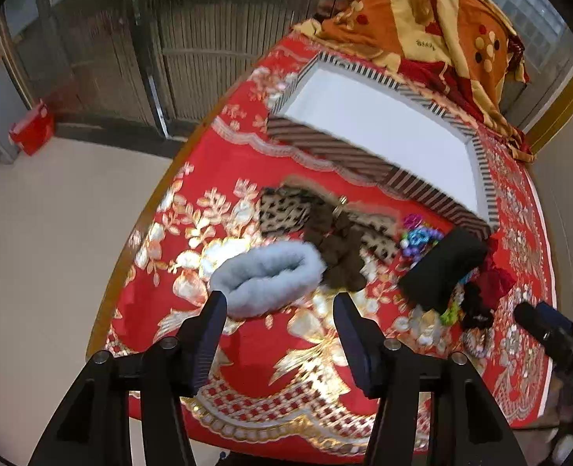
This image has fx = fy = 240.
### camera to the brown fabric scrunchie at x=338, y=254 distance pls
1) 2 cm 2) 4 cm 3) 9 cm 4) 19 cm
4) 19 cm

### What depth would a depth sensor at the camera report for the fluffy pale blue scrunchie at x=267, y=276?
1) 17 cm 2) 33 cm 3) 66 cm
1) 17 cm

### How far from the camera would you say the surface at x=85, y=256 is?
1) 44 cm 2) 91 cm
2) 91 cm

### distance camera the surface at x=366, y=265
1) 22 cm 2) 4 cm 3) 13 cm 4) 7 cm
1) 22 cm

